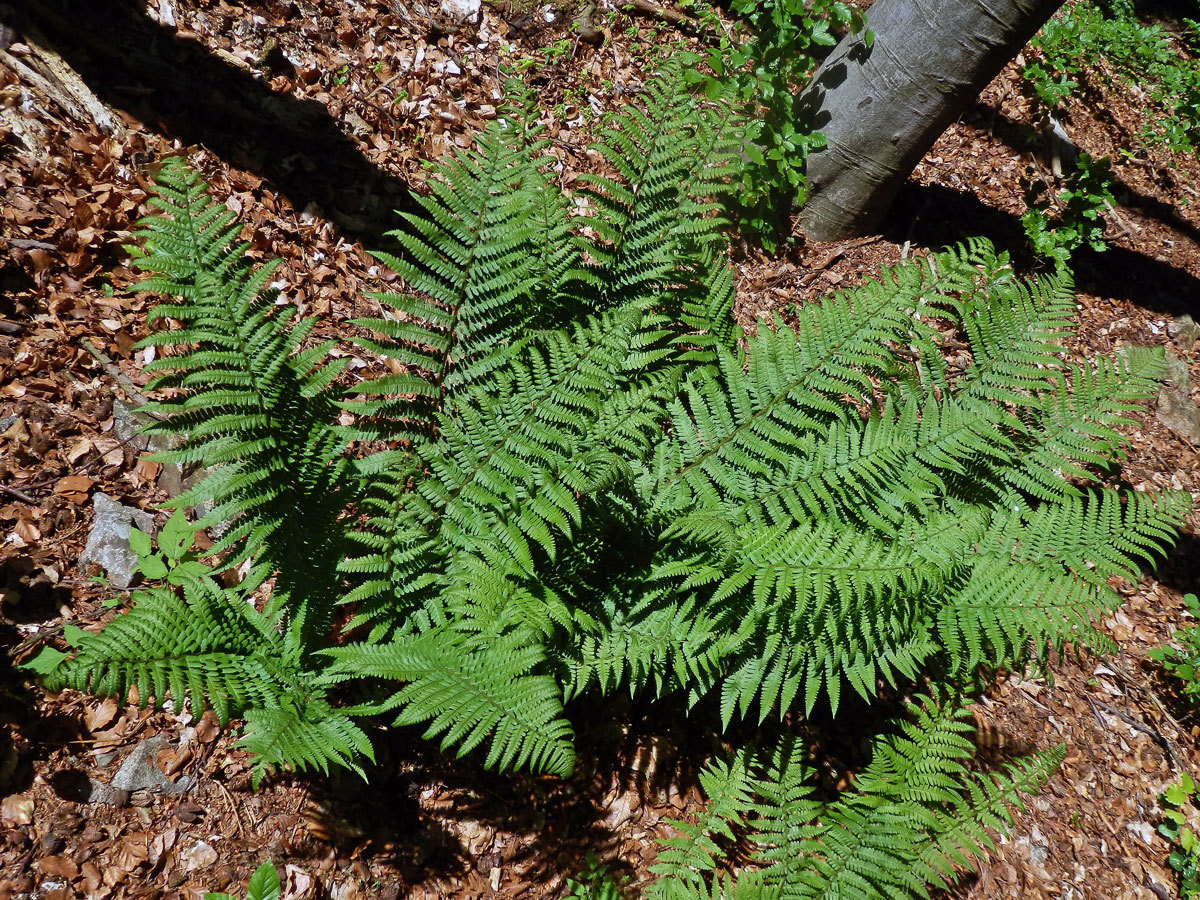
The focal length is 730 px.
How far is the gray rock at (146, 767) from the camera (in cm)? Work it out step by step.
Edge pixels: (110, 782), (195, 782)
Actual span ≈ 27.2 cm
Span in pixels = 195 - 110 = 85 px
Depth = focal length × actual span / span in pixels = 730 × 27.2 / 85 = 233.6 cm
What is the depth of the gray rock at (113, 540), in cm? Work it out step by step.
Edge pixels: (142, 510), (111, 584)
Actual span ≈ 28.7 cm
Span in pixels = √((142 - 111)² + (584 - 510)²) = 80 px
Depth = focal length × actual span / span in pixels = 730 × 28.7 / 80 = 261.9 cm
